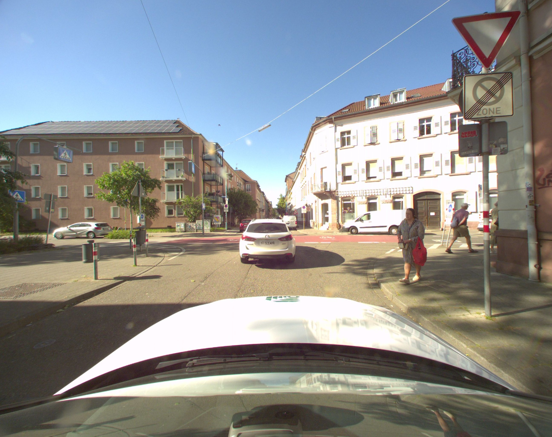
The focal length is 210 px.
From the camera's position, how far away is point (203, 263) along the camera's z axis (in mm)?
6861

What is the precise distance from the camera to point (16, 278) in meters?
5.09

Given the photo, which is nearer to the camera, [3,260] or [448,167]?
[3,260]

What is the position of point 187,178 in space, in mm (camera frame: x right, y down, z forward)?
(-11952, -4975, 26683)

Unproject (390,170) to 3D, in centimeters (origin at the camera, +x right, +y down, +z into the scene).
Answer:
(1099, -457, 2057)

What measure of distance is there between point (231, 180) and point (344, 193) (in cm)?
2844

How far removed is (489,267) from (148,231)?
90.5 feet

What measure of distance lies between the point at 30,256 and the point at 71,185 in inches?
982

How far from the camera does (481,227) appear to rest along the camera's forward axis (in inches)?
111

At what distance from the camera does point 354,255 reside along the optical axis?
7.96 meters

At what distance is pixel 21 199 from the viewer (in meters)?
11.0

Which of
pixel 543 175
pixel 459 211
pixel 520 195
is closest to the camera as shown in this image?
pixel 543 175

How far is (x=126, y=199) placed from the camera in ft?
66.2

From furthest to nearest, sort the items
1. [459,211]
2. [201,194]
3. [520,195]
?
[201,194] → [459,211] → [520,195]

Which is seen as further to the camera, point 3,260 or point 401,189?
point 401,189

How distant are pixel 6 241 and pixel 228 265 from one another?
37.4 feet

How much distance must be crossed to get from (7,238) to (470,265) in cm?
1821

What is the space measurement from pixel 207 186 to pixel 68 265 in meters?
24.2

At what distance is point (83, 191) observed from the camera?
26562 millimetres

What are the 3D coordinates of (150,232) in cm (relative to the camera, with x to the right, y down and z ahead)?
(-1474, 167, 2345)

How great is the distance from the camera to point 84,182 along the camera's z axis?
2655 centimetres

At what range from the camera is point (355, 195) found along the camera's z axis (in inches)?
859

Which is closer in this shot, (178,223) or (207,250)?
(207,250)
